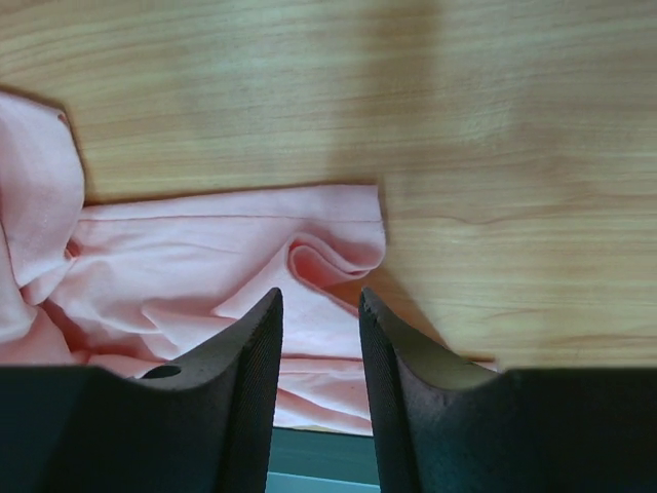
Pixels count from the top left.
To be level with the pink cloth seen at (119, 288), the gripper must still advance 59 mm.
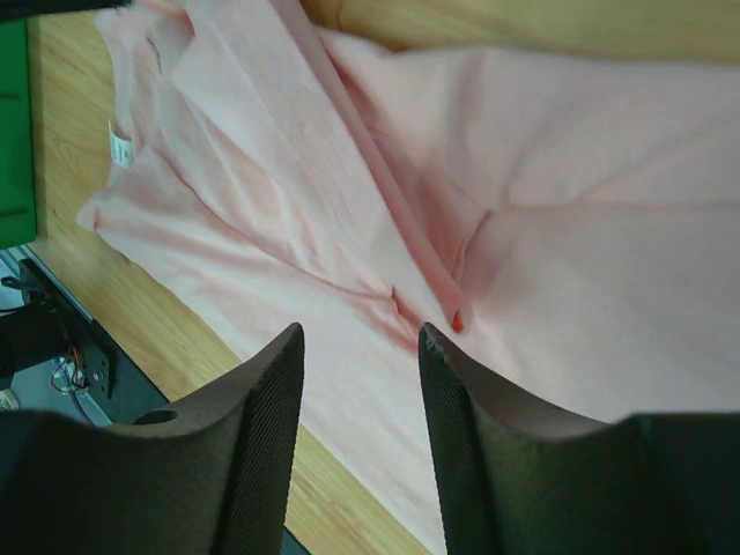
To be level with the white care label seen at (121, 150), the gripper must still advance 210 mm.
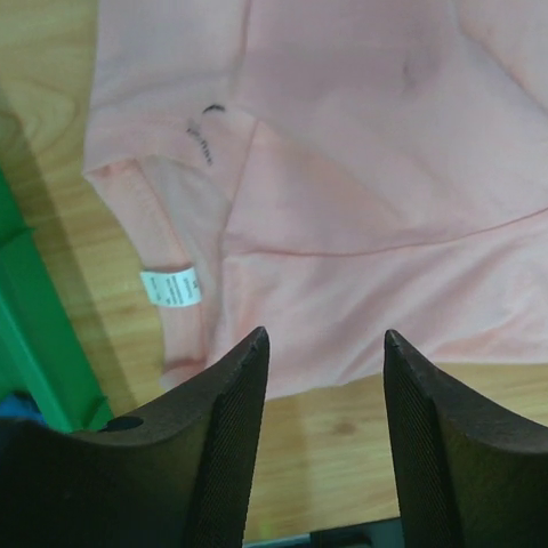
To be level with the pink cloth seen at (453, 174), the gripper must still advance 136 mm.
